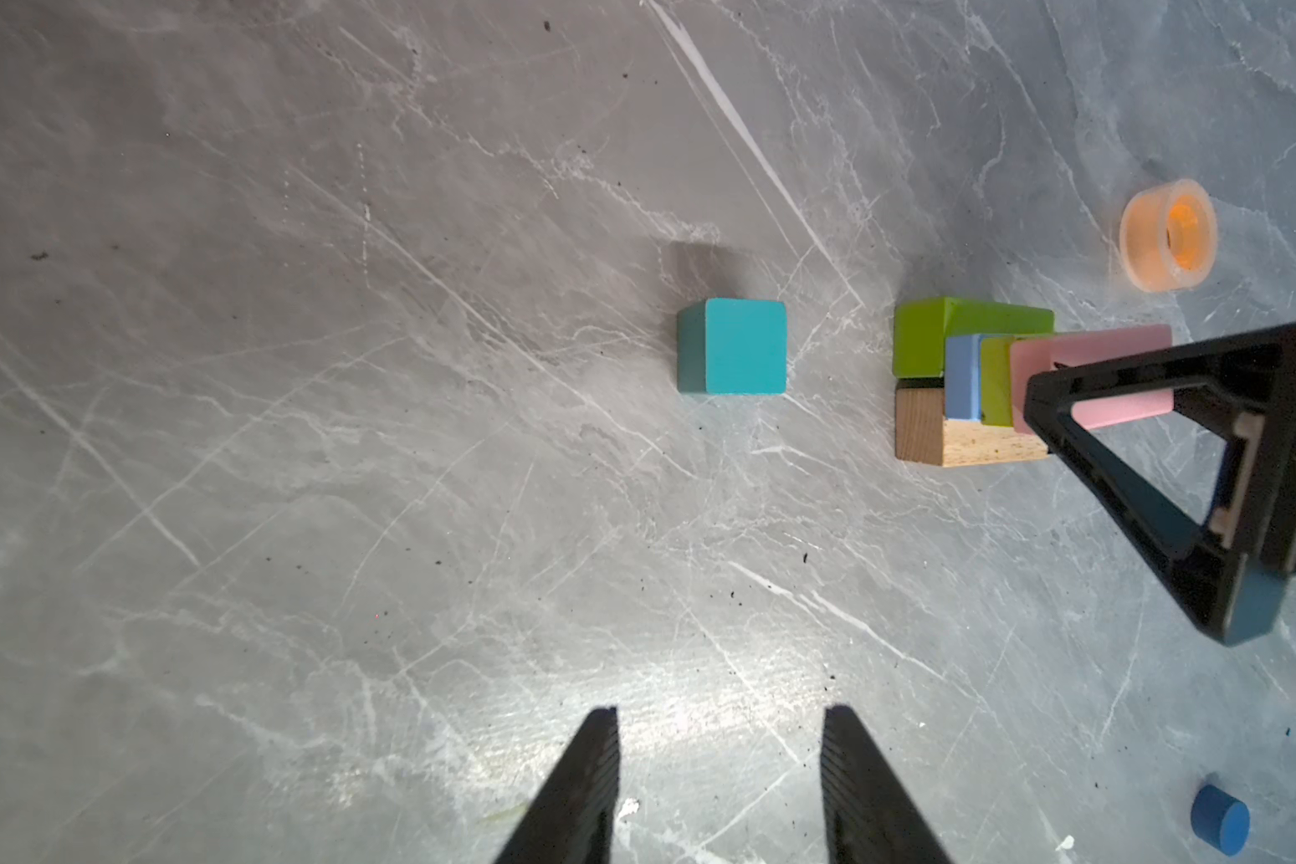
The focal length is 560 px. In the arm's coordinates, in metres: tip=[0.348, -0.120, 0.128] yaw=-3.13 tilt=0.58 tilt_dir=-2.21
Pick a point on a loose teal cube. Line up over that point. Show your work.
Loose teal cube: at (732, 346)
Going straight down, the gripper lands at: (596, 569)
Error right in the picture ≈ 0.039 m
Error up in the picture ≈ 0.073 m
Picture right, in the arm's axes = (cos(yaw), sin(yaw)) = (cos(-3.13), sin(-3.13)) = (-1.000, -0.012)
Picture up, in the arm's axes = (-sin(yaw), cos(yaw)) = (0.012, -1.000)
Move = error right × picture right + error up × picture up = 0.039 × (-1.000, -0.012) + 0.073 × (0.012, -1.000) = (-0.038, -0.073) m
New position = tip + move = (0.348, -0.120) + (-0.038, -0.073) = (0.310, -0.193) m
Distance to move = √((-0.038)² + (-0.073)²) = 0.082 m
Lined up before the move (within 0.02 m)? 0.082 ≥ 0.02, so no
